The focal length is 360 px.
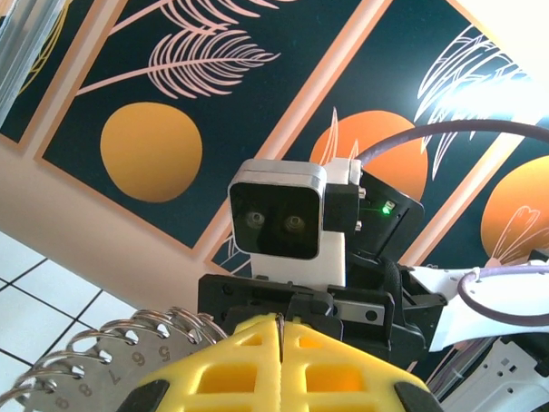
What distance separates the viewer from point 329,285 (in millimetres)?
193

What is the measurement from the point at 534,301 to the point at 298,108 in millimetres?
447

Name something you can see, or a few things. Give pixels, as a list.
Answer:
- keyring [84, 377]

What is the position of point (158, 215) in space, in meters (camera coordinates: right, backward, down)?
(-0.215, -0.663, 0.018)

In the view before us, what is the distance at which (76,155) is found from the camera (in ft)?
2.061

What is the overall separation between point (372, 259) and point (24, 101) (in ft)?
2.102

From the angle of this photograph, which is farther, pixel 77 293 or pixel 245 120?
pixel 245 120

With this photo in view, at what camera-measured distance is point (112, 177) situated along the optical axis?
0.641m

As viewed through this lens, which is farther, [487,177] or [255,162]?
[487,177]

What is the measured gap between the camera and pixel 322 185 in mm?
158

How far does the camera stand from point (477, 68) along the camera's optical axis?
628mm

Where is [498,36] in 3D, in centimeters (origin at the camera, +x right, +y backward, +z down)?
(38.5, -61.6, -29.1)

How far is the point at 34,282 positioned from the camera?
516 mm

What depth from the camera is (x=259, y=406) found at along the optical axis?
5.7 cm

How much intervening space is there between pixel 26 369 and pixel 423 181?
26.29 inches

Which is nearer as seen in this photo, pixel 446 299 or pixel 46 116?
pixel 446 299

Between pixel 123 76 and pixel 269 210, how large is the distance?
1.804 feet

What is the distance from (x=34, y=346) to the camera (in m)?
0.430
